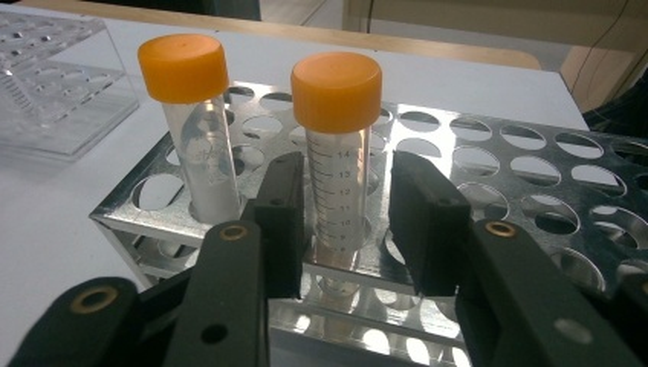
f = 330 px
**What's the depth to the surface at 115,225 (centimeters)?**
Approximately 11.6 cm.

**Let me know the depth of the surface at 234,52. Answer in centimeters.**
That's 37.5 cm.

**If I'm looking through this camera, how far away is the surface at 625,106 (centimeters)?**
It's 111.2 cm away.

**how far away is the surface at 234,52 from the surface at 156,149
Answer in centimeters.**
It comes to 27.1 cm.

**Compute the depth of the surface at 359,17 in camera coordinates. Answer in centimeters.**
It's roughly 145.5 cm from the lens.

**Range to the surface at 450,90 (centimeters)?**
32.2 cm, roughly.

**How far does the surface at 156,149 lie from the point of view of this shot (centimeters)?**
Roughly 14.0 cm from the viewpoint.

